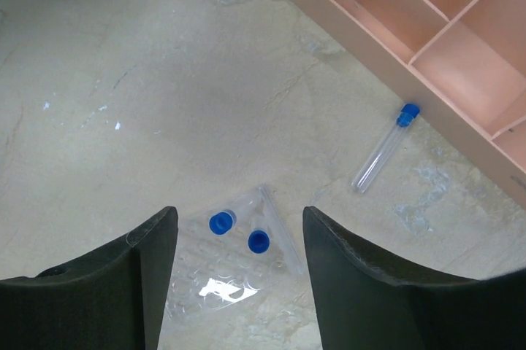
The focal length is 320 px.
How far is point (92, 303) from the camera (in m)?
0.065
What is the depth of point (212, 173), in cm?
28.0
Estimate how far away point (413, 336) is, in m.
0.058
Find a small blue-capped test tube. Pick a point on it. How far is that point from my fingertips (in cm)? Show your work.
Where the fingertips would meet: at (239, 212), depth ≈ 15.0 cm
Small blue-capped test tube: at (410, 111), depth ≈ 25.8 cm
Forward = object depth − fingertip depth = 25.8 − 15.0 = 10.8 cm
Right of the fingertips ≈ 13.9 cm
Down from the fingertips ≈ -7.2 cm
Distance = √(forward² + right² + down²) = √(10.8² + 13.9² + (-7.2)²) = 19.0 cm
